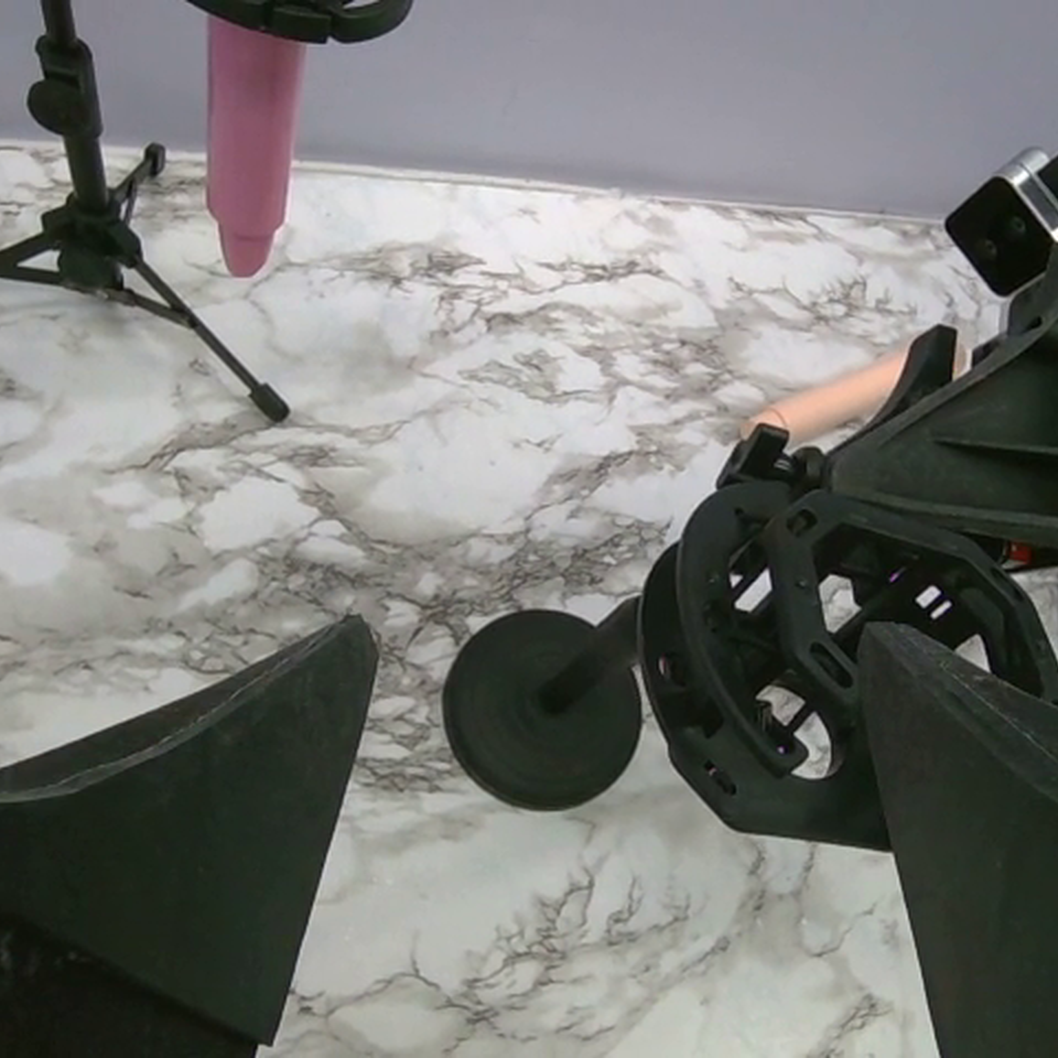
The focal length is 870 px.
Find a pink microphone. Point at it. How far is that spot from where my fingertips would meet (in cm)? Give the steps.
Where the fingertips would meet: pixel (621, 648), depth ≈ 14.9 cm
Pink microphone: pixel (252, 67), depth ≈ 30.7 cm
Ahead = object depth − fingertip depth = 30.7 − 14.9 = 15.8 cm
Right of the fingertips ≈ -14.0 cm
Down from the fingertips ≈ -18.9 cm
Straight-line distance = √(ahead² + right² + down²) = √(15.8² + (-14.0)² + (-18.9)²) = 28.3 cm
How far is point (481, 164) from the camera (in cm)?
63.0
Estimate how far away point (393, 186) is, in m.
0.596
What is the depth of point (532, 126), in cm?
61.6
